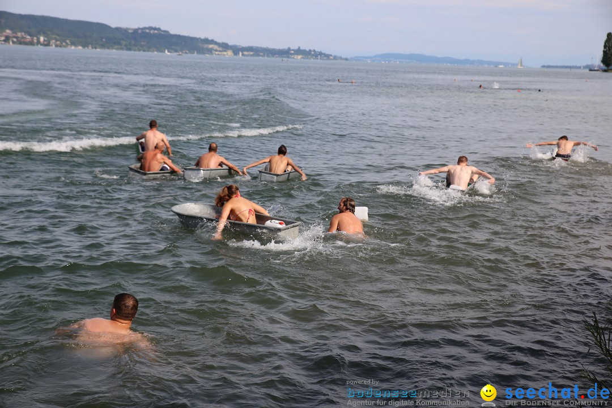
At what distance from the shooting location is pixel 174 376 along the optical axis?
6789 millimetres

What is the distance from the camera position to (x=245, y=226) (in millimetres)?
11398

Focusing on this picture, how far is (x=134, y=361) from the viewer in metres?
7.06

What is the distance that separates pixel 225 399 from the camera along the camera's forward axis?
6.36m

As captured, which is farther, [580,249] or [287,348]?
[580,249]

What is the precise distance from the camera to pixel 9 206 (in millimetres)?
13711

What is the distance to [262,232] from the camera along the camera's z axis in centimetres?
1130

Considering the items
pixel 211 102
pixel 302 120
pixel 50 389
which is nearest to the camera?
pixel 50 389

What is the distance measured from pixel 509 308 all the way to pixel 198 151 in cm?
1683

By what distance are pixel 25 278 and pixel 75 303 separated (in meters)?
1.51

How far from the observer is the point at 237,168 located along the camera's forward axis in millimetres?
19641

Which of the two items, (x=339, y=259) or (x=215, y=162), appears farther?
(x=215, y=162)

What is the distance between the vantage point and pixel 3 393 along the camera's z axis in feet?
20.9

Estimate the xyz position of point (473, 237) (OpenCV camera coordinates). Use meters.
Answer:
(3.82, 0.76, 12.66)

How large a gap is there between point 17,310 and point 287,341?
4139 millimetres

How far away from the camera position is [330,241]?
1176 centimetres

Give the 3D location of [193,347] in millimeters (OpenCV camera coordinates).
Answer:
(-1529, 1953, 7547)

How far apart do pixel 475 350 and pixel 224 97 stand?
41229 mm

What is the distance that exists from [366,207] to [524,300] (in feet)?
16.3

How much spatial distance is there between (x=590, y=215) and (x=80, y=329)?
12939 millimetres

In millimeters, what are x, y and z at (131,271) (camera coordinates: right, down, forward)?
(-3173, 1233, 10109)

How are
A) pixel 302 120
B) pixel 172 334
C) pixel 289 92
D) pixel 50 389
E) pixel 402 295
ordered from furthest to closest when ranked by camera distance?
pixel 289 92, pixel 302 120, pixel 402 295, pixel 172 334, pixel 50 389

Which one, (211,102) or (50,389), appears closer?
(50,389)
